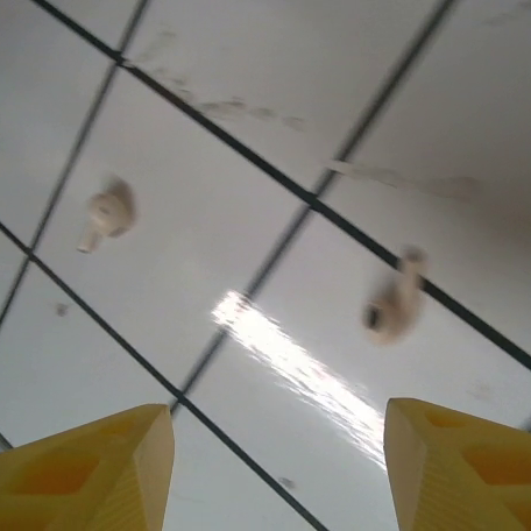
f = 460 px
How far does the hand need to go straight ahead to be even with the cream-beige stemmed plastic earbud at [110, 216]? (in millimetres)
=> 107 mm
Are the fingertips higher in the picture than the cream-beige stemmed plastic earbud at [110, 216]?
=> no
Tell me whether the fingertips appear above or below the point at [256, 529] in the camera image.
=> above
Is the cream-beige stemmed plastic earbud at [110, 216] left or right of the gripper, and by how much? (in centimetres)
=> left: 6.6 cm
